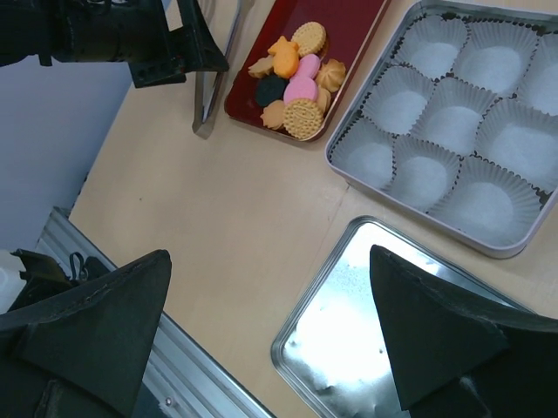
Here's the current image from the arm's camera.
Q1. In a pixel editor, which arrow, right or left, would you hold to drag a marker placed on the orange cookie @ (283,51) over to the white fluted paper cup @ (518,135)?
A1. right

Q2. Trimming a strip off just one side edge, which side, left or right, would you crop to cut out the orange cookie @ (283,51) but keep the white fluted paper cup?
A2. left

